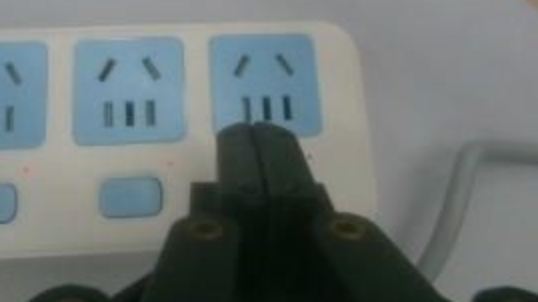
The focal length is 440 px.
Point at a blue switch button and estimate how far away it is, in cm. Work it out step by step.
Location: (131, 195)
Opposite edges: (101, 198), (161, 198)
Apparent size = 161 - 101 = 60 px
Real size ≈ 1.7 cm
Distance from the camera = focal length * real size / apparent size = 440 * 1.7 / 60 = 12.5 cm
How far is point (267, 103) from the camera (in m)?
0.14
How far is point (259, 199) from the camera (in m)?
0.08
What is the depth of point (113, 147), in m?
0.13
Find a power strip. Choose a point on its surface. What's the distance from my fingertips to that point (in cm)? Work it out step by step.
Where the fingertips would meet: pixel (247, 155), depth ≈ 11.2 cm
Power strip: pixel (15, 143), depth ≈ 12.8 cm
Forward = object depth - fingertip depth = 12.8 - 11.2 = 1.6 cm
Right of the fingertips ≈ -6.8 cm
Down from the fingertips ≈ -0.3 cm
Distance = sqrt(forward^2 + right^2 + down^2) = sqrt(1.6^2 + (-6.8)^2 + (-0.3)^2) = 7.0 cm
